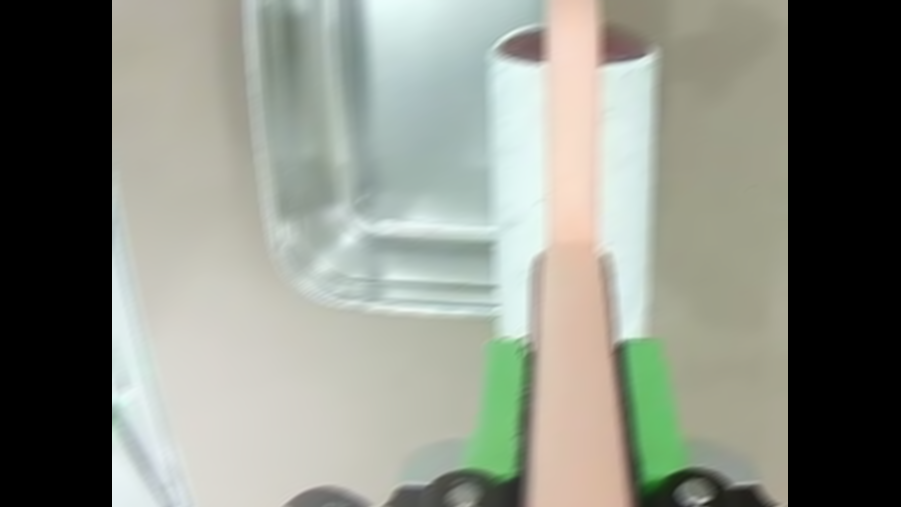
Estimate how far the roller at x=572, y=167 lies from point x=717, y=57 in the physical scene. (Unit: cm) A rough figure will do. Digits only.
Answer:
18
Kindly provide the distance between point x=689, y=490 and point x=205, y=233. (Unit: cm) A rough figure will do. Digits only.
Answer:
33
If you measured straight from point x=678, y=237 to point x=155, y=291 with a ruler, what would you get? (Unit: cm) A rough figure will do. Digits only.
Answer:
27
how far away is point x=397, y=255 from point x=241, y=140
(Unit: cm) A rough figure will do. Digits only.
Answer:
9
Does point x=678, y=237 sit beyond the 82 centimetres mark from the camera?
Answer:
no
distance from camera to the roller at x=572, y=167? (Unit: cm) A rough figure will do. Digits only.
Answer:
16
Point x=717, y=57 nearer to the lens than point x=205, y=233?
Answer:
yes
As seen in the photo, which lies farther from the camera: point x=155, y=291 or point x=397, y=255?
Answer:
point x=155, y=291
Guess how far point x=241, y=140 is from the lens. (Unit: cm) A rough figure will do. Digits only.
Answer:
37
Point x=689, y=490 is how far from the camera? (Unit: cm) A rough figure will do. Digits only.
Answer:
10
